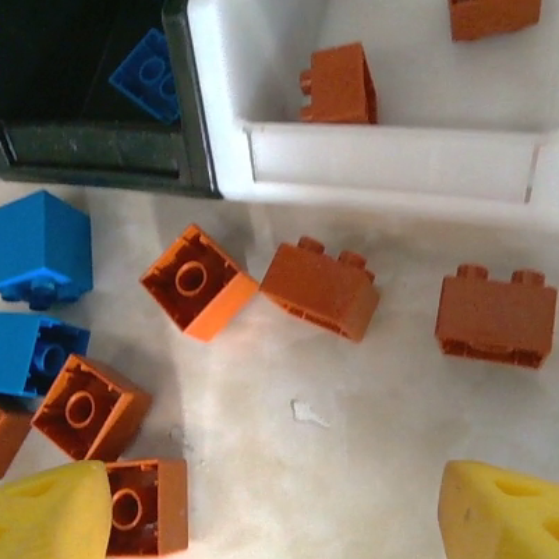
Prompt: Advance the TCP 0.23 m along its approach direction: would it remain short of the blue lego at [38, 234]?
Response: nope

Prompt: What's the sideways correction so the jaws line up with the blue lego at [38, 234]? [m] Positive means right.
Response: -0.098

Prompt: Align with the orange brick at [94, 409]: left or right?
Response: left

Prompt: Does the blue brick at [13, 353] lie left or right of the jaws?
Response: left

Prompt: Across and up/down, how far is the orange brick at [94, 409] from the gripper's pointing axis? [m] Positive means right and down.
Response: -0.067, 0.059

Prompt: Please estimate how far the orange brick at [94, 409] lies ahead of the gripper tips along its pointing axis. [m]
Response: 0.095

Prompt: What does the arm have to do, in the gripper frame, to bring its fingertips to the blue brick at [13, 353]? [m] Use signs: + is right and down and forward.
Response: -0.102, 0.047, 0.113

